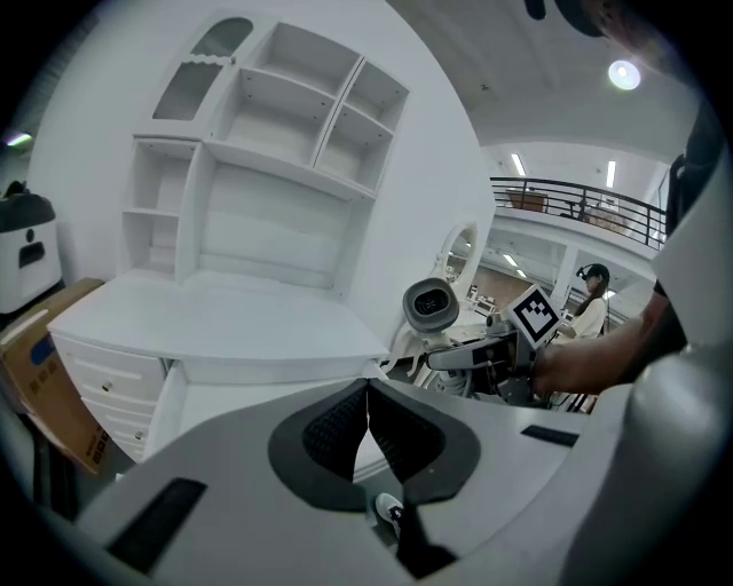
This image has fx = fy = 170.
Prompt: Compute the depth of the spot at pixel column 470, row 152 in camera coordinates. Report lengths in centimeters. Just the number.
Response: 115.7

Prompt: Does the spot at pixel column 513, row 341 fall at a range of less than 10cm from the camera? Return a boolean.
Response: false

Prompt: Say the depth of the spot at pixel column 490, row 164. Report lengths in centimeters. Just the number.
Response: 356.0

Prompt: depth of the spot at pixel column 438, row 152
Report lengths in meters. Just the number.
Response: 1.005

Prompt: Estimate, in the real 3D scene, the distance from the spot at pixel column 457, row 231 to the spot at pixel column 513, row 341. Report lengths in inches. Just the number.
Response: 58.7

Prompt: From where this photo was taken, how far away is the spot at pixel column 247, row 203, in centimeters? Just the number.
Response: 65.1

